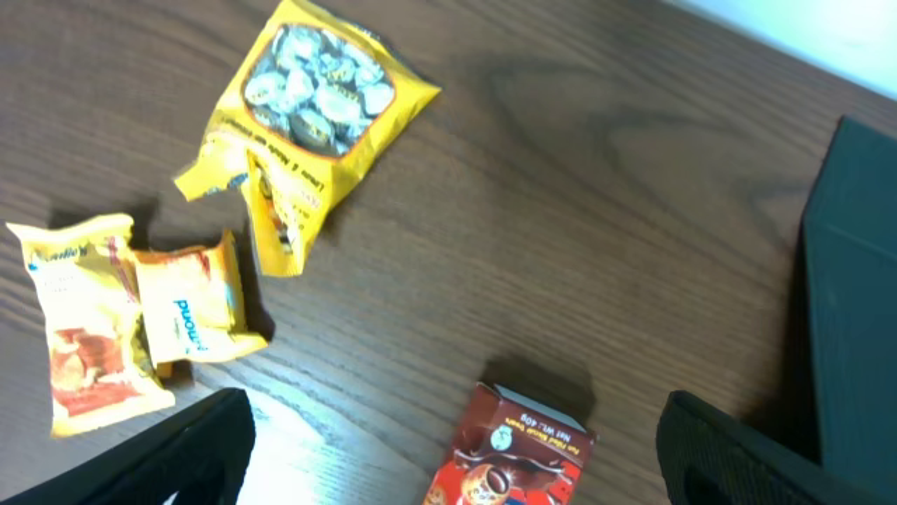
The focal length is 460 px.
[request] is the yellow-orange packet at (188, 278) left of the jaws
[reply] Yes.
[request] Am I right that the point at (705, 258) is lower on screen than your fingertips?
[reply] No.
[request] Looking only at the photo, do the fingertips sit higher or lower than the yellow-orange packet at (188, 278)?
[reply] In the photo, the fingertips appear lower than the yellow-orange packet at (188, 278).
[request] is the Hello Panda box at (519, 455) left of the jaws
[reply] No.
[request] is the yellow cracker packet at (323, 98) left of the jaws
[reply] Yes.
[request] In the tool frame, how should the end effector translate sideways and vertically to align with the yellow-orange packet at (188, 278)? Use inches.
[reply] You'd move 6 inches left and 2 inches down.
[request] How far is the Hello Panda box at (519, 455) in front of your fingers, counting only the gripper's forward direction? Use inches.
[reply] Something like 4 inches.
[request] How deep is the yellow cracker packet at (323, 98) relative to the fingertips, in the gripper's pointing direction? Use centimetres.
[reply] 20 centimetres.
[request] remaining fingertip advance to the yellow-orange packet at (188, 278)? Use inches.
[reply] Roughly 6 inches ahead of the tips.
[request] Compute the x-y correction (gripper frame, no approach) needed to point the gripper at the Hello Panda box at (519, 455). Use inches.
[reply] It's 1 inch right and 5 inches down.
